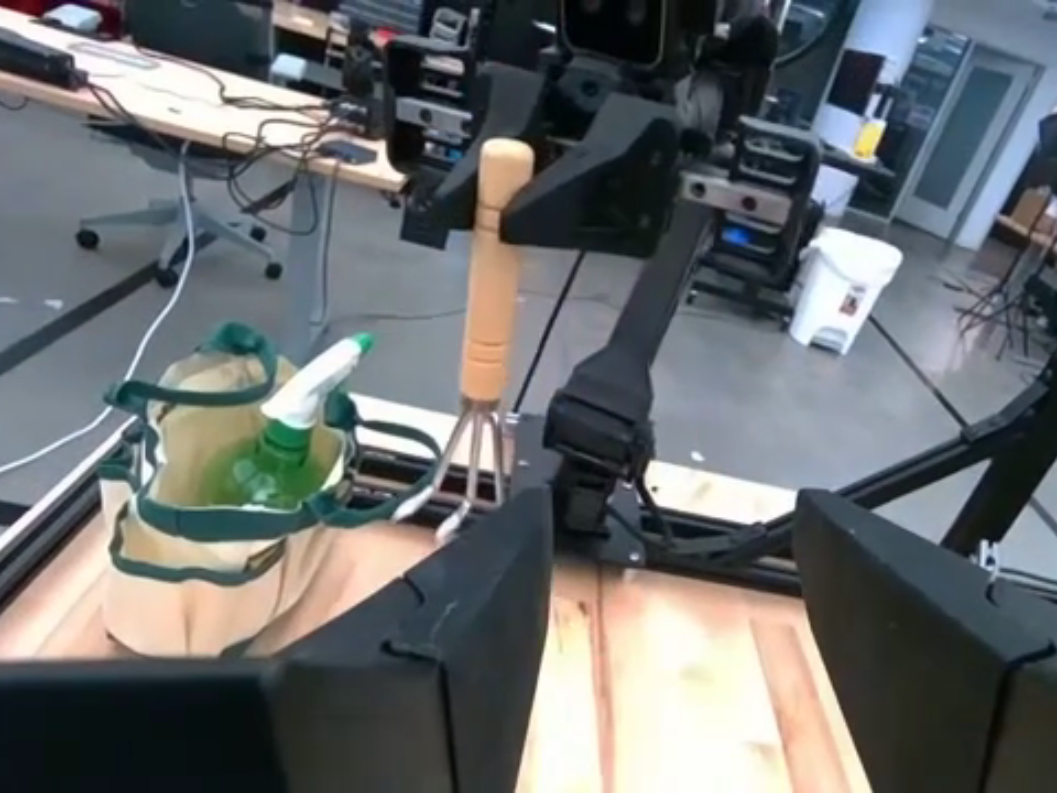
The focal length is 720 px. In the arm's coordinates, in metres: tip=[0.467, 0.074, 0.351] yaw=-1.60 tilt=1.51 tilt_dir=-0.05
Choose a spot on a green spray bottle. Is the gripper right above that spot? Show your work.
Green spray bottle: pixel (304, 424)
Spot straight below the gripper: below the picture
Gap right in the picture ~ -0.174 m
Gap up in the picture ~ 0.337 m
Picture right, in the arm's axes = (cos(yaw), sin(yaw)) = (cos(-1.60), sin(-1.60)) = (-0.029, -1.000)
Picture up, in the arm's axes = (-sin(yaw), cos(yaw)) = (1.000, -0.029)
Move = gap right * picture right + gap up * picture up = -0.174 * (-0.029, -1.000) + 0.337 * (1.000, -0.029) = (0.342, 0.164) m
New position = tip + move = (0.467, 0.074) + (0.342, 0.164) = (0.809, 0.238) m
Distance to move = sqrt(0.342**2 + 0.164**2) = 0.379 m
Lined up (within 0.02 m)? 0.379 >= 0.02, so no
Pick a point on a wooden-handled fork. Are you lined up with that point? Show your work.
Wooden-handled fork: pixel (485, 309)
Spot straight below the gripper: below the picture
Gap right in the picture ~ -0.051 m
Gap up in the picture ~ 0.148 m
Picture right, in the arm's axes = (cos(yaw), sin(yaw)) = (cos(-1.60), sin(-1.60)) = (-0.029, -1.000)
Picture up, in the arm's axes = (-sin(yaw), cos(yaw)) = (1.000, -0.029)
Move = gap right * picture right + gap up * picture up = -0.051 * (-0.029, -1.000) + 0.148 * (1.000, -0.029) = (0.149, 0.047) m
New position = tip + move = (0.467, 0.074) + (0.149, 0.047) = (0.616, 0.121) m
Distance to move = sqrt(0.149**2 + 0.047**2) = 0.156 m
Lined up (within 0.02 m)? 0.156 >= 0.02, so no
